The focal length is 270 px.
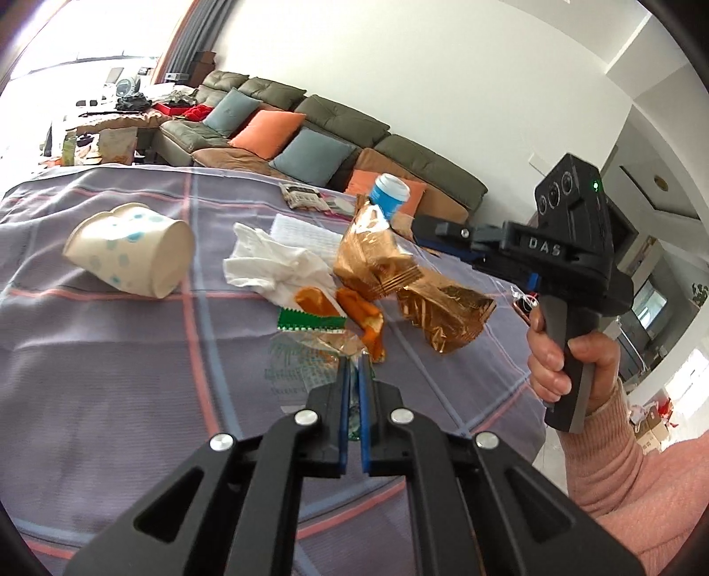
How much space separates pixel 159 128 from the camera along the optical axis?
1.364 m

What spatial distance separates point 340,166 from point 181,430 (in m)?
1.591

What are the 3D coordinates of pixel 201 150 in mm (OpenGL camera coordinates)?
(-894, 833, -1232)

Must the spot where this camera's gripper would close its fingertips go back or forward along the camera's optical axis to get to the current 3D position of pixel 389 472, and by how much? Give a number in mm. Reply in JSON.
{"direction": "back", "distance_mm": 67}

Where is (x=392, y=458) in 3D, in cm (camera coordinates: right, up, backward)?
(1.0, -4.4, -6.4)

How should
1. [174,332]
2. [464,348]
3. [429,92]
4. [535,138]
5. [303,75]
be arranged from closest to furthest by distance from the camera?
[174,332]
[464,348]
[535,138]
[429,92]
[303,75]

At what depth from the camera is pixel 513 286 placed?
1.847 ft

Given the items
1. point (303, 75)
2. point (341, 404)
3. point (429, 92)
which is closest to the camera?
point (341, 404)

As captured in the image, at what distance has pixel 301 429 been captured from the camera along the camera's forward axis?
70mm

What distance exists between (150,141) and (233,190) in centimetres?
216.5

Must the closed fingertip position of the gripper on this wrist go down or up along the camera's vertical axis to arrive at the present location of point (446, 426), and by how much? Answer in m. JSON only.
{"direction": "down", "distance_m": 0.066}

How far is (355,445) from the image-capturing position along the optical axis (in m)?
0.142

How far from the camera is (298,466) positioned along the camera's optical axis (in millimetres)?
61

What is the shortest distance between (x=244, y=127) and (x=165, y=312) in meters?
2.040

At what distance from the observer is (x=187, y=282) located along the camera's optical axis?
0.171 meters

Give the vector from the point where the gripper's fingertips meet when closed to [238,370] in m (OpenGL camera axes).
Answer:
(-0.068, -0.009, -0.014)

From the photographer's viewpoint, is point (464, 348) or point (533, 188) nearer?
point (464, 348)

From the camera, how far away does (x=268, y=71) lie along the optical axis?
5.911 feet

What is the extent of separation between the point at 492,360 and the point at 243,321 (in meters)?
0.271

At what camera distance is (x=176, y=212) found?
0.215 meters

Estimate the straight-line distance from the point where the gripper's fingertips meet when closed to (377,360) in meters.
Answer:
0.075

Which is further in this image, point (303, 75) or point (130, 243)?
point (303, 75)

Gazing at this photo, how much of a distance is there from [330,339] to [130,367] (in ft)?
0.373

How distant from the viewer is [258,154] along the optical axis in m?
1.483

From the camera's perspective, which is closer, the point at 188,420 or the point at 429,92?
the point at 188,420

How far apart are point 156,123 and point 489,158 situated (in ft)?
7.879

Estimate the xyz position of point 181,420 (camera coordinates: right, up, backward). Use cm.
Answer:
(-8.7, -6.3, -10.5)
